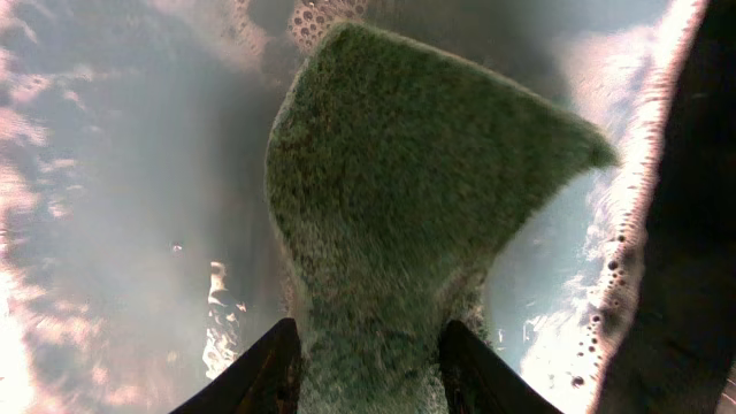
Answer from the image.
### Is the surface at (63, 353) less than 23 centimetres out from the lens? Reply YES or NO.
YES

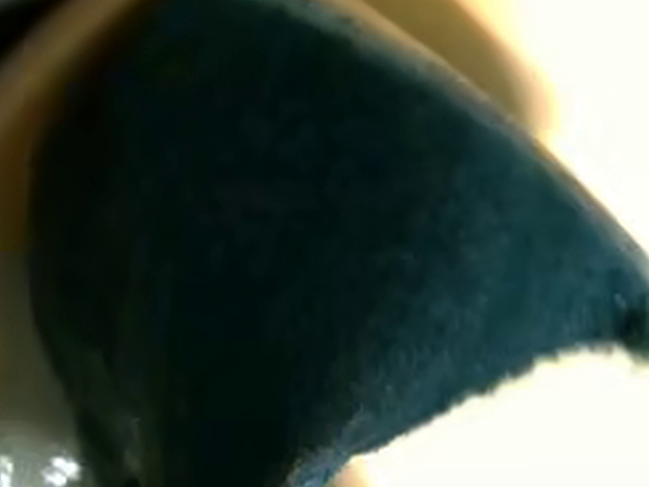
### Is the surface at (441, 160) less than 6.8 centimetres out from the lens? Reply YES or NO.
NO

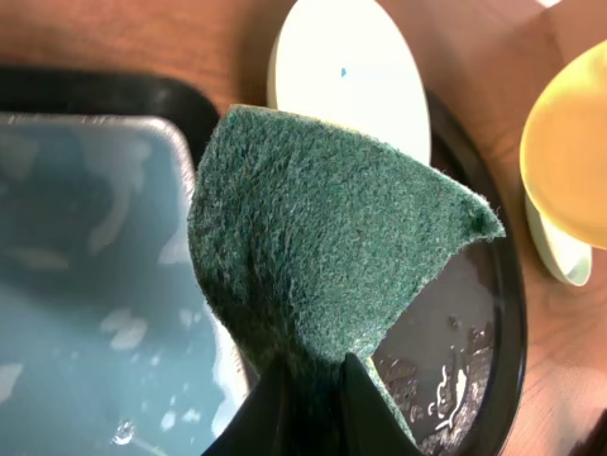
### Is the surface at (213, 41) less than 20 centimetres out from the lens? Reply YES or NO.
NO

